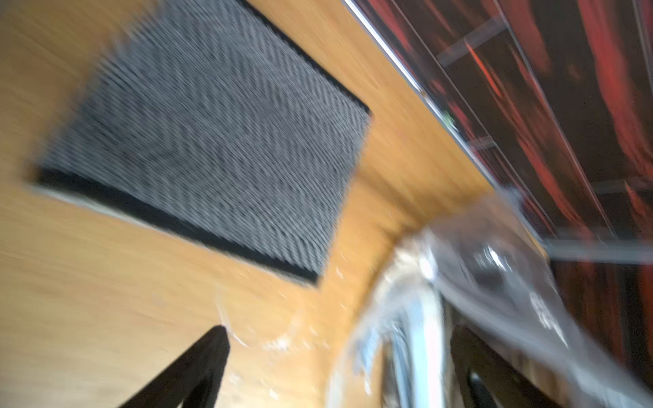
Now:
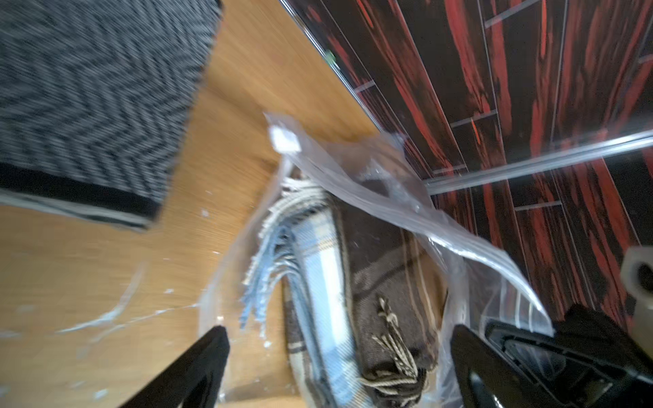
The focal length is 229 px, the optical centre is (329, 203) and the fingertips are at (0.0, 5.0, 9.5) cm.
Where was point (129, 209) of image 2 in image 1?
[306, 277]
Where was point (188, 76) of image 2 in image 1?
[347, 178]
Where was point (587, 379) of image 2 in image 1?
out of view
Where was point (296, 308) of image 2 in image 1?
[395, 368]
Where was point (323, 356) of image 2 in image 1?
out of view
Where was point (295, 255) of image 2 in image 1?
[403, 324]
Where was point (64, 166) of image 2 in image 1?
[283, 252]
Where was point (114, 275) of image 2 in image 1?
[290, 316]
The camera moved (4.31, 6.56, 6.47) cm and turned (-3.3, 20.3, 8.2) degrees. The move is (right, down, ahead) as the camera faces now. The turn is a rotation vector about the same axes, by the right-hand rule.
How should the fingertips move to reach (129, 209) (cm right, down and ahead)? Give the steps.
Match in image 1: (306, 277)
Lens distortion: small
Corrected for the turn = (306, 277) rotated by (3.3, -20.3, -8.2) degrees = (230, 278)
Shift in x = 230 − 129 = 101 px
Pixels from centre = 230 − 329 = -99 px
Depth = (focal length × move right − pixels from centre × move ahead) / shift = (229 × 4.31 − (-99) × 6.47) / 101 = (986.99 − (-640.53)) / 101 = 1627.52 / 101 = 16.1 cm
Right of the camera = (x − centre x) × depth / focal length = (129 − 329) × 16.1 / 229 = -14.1 cm
Down from the camera = (y − centre y) × depth / focal length = (209 − 203) × 16.1 / 229 = 0.4 cm
From the fingertips = (right, down, depth) − fingertips = (-14.1, 0.4, 16.1) − (0.0, 5.0, 9.5) = (-14.1, -4.6, 6.6) cm
Between the fingers? no
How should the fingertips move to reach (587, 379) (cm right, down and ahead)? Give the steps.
Match in image 1: out of view, so can't triangulate
Depth ≈ 15.9 cm
Right of the camera ≈ 18.1 cm
Down from the camera ≈ 11.5 cm
From the fingertips = (right, down, depth) − fingertips = (18.1, 11.5, 15.9) − (0.0, 5.0, 9.5) = (18.1, 6.5, 6.4) cm
Between the fingers? no
